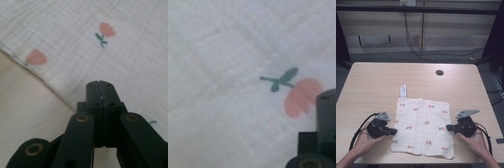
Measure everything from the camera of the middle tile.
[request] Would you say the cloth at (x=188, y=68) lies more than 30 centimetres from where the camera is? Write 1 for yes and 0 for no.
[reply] 0
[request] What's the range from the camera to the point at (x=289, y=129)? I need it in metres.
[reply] 0.121 metres
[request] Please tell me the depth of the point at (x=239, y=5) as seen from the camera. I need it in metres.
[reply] 0.161 metres
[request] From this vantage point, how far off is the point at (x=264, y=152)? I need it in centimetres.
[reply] 12.1 centimetres
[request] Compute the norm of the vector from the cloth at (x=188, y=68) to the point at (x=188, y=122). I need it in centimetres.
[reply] 2.8 centimetres
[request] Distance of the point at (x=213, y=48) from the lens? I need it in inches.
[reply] 6.0 inches
